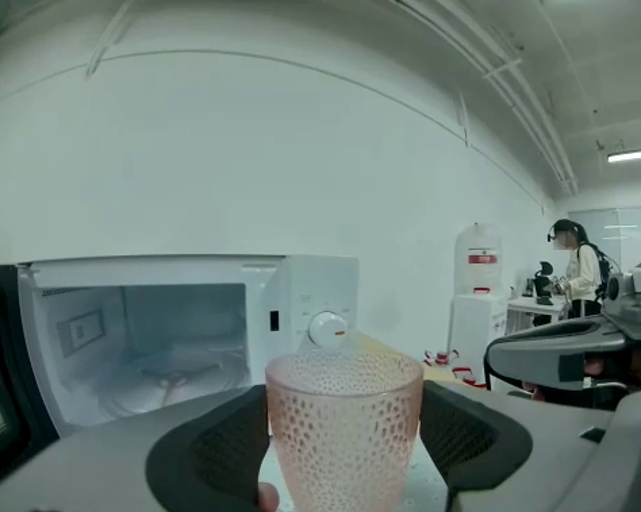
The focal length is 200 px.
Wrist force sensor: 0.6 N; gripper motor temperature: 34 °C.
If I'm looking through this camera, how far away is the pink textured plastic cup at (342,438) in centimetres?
That's 4.9 centimetres.
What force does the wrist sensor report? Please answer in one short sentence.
The wrist sensor reports a force of 0.6 N.
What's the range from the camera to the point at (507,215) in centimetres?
The point at (507,215) sits about 167.9 centimetres away.
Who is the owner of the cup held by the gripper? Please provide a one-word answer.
Unknown
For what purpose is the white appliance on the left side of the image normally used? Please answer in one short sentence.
It is normally used for heating food and beverages.
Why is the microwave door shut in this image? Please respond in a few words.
It is not shut; it is open.
